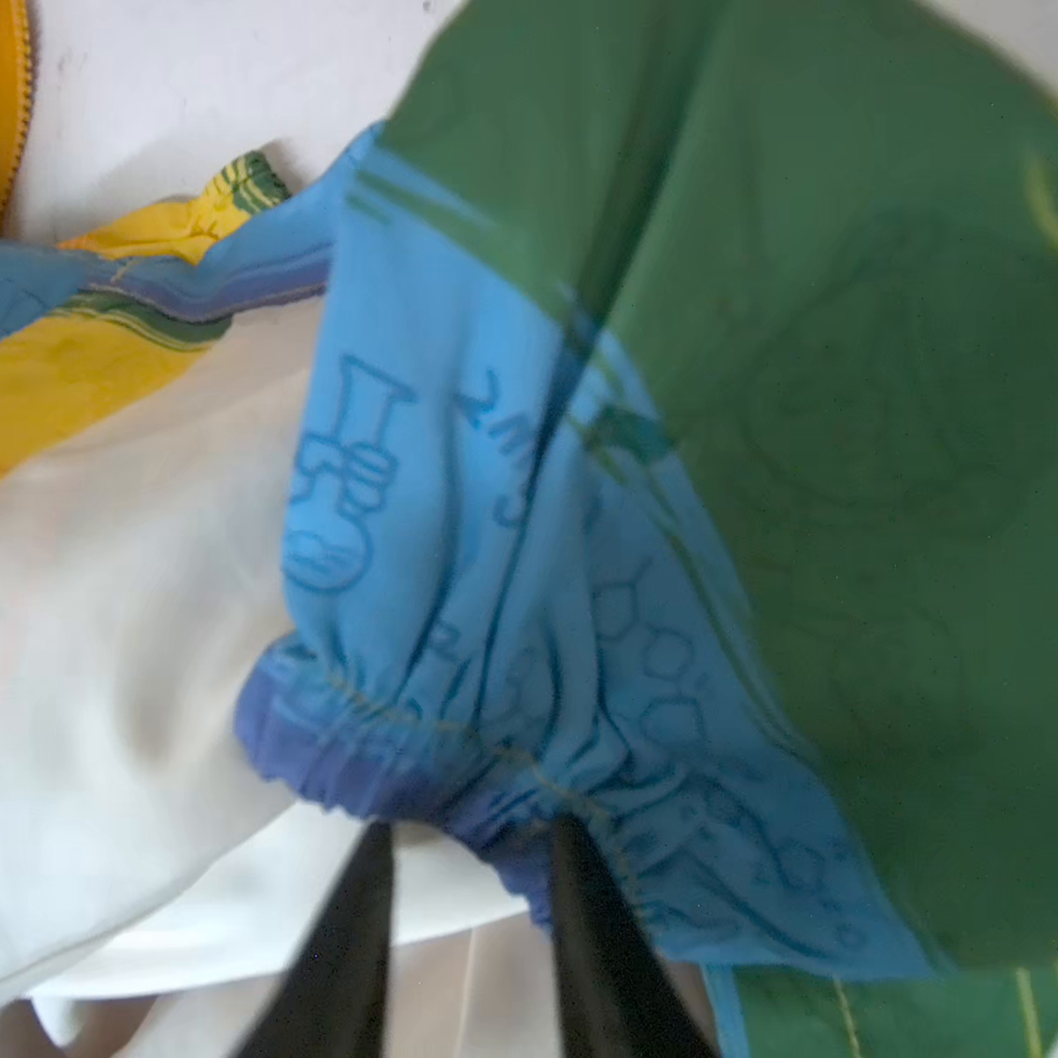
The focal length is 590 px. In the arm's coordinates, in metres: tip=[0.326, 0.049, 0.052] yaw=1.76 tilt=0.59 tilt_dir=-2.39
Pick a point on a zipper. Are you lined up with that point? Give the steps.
Zipper: at (9, 120)
Where the gripper would land: (476, 836)
Gap right in the picture ≈ -0.161 m
Gap up in the picture ≈ 0.166 m
Picture right, in the arm's axes = (cos(yaw), sin(yaw)) = (cos(1.76), sin(1.76)) = (-0.188, 0.982)
Picture up, in the arm's axes = (-sin(yaw), cos(yaw)) = (-0.982, -0.188)
Move = gap right · picture right + gap up · picture up = -0.161 · (-0.188, 0.982) + 0.166 · (-0.982, -0.188) = (-0.133, -0.189) m
Target = tip + move = (0.326, 0.049) + (-0.133, -0.189) = (0.193, -0.140) m
Distance to move = √((-0.133)² + (-0.189)²) = 0.231 m
Lined up (within 0.02 m)? 0.231 ≥ 0.02, so no
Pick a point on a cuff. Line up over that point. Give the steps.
Cuff: at (392, 761)
Where the gripper would land: (476, 836)
Gap right in the picture ≈ -0.012 m
Gap up in the picture ≈ 0.013 m
Picture right, in the arm's axes = (cos(yaw), sin(yaw)) = (cos(1.76), sin(1.76)) = (-0.188, 0.982)
Picture up, in the arm's axes = (-sin(yaw), cos(yaw)) = (-0.982, -0.188)
Move = gap right · picture right + gap up · picture up = -0.012 · (-0.188, 0.982) + 0.013 · (-0.982, -0.188) = (-0.011, -0.014) m
Target = tip + move = (0.326, 0.049) + (-0.011, -0.014) = (0.315, 0.035) m
Distance to move = √((-0.011)² + (-0.014)²) = 0.018 m
Lined up already (within 0.02 m)? 0.018 < 0.02, so yes
